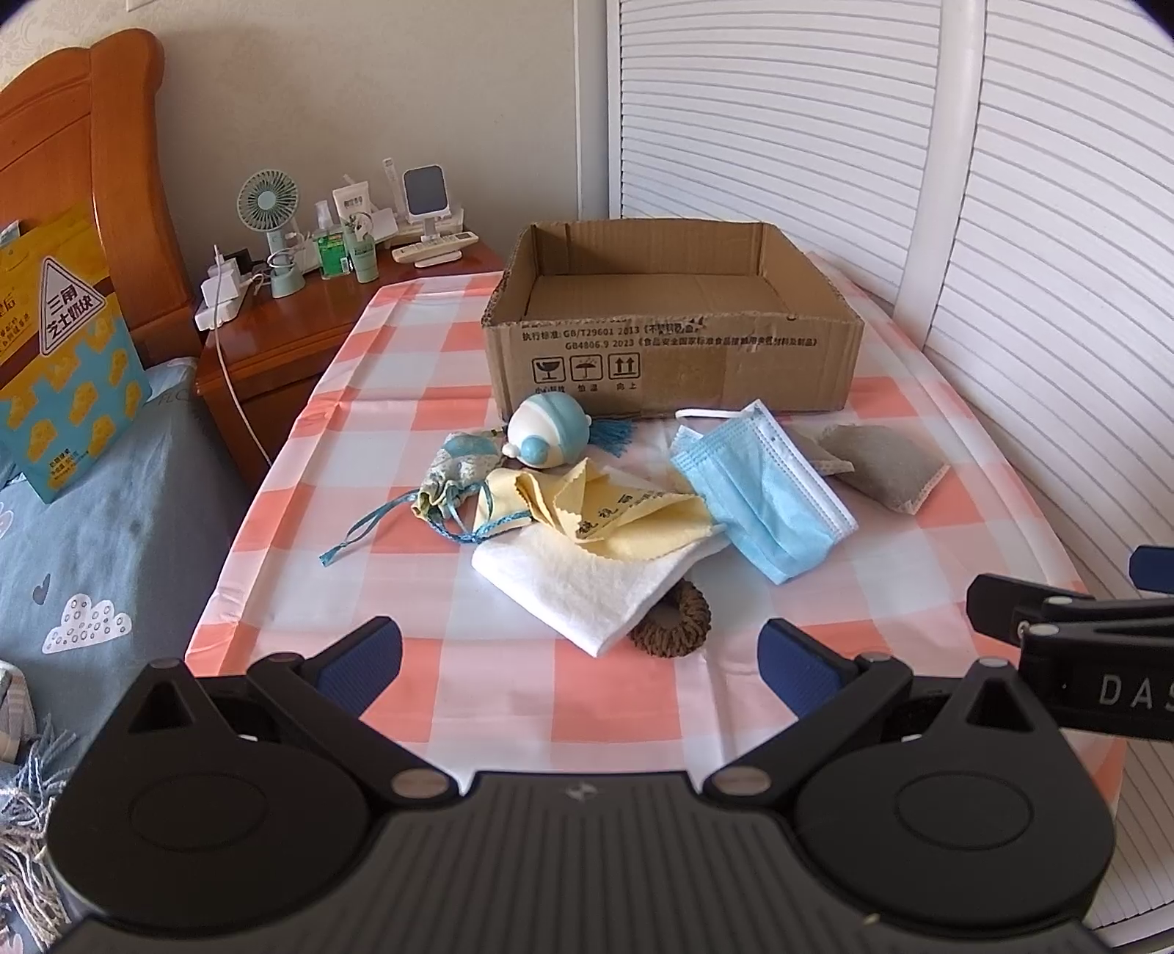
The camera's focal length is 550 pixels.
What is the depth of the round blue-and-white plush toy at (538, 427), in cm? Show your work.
Actual span ~ 4.9 cm
Endpoints: (509, 421), (587, 438)
Span in pixels = sqrt((587 - 509)**2 + (438 - 421)**2) = 80 px
Distance = focal length * actual span / span in pixels = 550 * 4.9 / 80 = 33.7 cm
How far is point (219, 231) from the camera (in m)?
0.77
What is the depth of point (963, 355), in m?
0.45
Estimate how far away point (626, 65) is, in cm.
81.5
